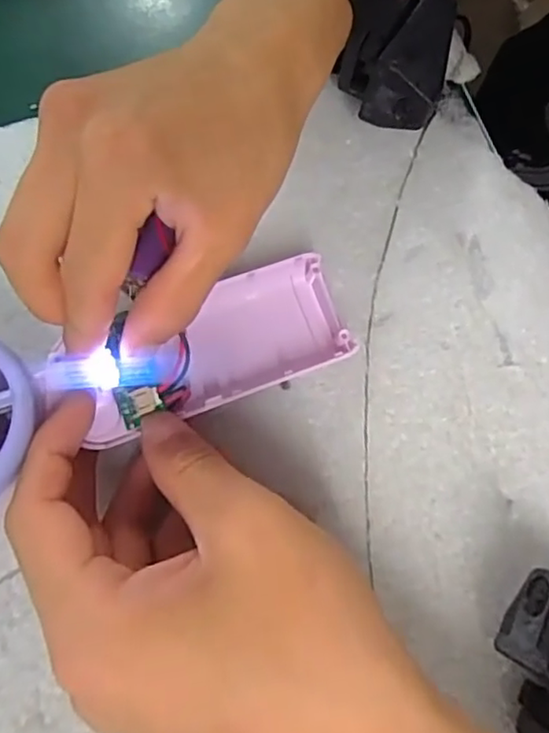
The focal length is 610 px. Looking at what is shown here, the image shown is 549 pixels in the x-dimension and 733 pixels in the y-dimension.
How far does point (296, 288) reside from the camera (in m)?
0.245

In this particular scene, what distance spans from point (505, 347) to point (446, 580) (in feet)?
0.281

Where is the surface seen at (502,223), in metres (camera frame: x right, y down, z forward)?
(0.097, -0.062, 0.253)

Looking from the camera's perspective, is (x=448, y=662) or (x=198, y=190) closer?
(x=198, y=190)

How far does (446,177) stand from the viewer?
0.848 ft

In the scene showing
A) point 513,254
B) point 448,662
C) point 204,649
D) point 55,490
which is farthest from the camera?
point 513,254

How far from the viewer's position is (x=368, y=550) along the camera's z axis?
234 mm

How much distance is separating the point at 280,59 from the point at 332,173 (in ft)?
0.261

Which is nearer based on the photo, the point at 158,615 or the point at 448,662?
the point at 158,615

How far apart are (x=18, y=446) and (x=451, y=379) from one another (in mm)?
152

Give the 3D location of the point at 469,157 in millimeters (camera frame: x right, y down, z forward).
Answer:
(87, -93, 259)

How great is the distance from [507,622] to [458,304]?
0.107 meters

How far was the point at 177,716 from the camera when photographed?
0.164 metres

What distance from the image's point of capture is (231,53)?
18.8cm

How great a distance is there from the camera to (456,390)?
0.789ft

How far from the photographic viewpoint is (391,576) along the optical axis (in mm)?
232

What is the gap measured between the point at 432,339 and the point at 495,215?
0.063 meters

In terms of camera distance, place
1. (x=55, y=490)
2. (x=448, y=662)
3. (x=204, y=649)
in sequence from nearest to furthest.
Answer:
(x=204, y=649) < (x=55, y=490) < (x=448, y=662)

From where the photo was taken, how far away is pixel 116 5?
29.3cm

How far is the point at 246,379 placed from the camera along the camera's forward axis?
0.782 feet

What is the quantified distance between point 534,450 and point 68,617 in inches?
6.41

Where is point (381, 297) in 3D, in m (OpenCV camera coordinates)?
(0.044, -0.030, 0.249)

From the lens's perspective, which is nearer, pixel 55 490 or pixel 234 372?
pixel 55 490
